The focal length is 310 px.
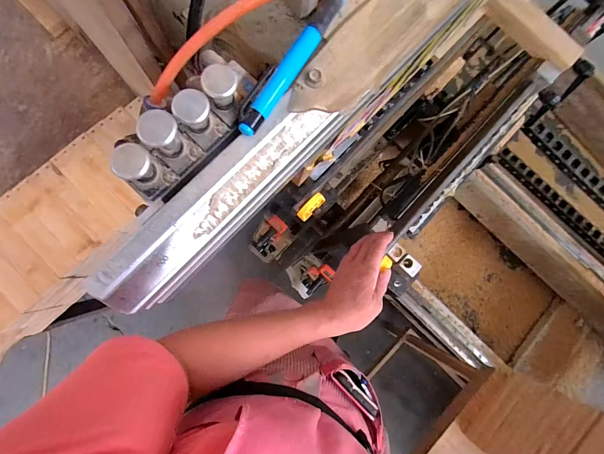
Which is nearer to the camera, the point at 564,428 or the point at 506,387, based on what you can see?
the point at 564,428

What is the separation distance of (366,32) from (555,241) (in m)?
1.27

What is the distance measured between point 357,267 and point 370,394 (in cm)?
19.0

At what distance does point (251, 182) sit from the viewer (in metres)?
0.19

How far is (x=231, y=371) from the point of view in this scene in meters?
0.34

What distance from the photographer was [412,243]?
1.38 metres

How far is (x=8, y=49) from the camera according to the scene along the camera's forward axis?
693 millimetres

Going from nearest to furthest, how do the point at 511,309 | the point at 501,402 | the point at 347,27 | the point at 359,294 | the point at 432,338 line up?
1. the point at 347,27
2. the point at 359,294
3. the point at 501,402
4. the point at 432,338
5. the point at 511,309

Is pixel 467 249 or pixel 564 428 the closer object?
pixel 564 428

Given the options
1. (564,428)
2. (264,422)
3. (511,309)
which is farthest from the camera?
(511,309)

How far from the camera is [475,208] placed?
1.34 m

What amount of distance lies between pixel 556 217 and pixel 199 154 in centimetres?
148.0

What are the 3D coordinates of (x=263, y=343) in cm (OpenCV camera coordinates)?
(-4.6, 13.6, 35.9)

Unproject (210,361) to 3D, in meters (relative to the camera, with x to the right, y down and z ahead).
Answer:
(-0.098, 0.143, 0.327)

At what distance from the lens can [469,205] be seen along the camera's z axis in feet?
4.48

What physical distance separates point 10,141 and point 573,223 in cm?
189.6

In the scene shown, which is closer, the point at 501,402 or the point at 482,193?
the point at 501,402

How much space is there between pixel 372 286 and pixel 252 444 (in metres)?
0.24

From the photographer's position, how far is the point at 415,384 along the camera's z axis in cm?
132.0

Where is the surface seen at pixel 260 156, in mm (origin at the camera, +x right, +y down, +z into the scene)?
(-26, -45, 192)

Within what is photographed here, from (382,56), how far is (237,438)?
27.3 centimetres

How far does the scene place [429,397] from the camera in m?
1.27

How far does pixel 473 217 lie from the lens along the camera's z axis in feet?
4.58
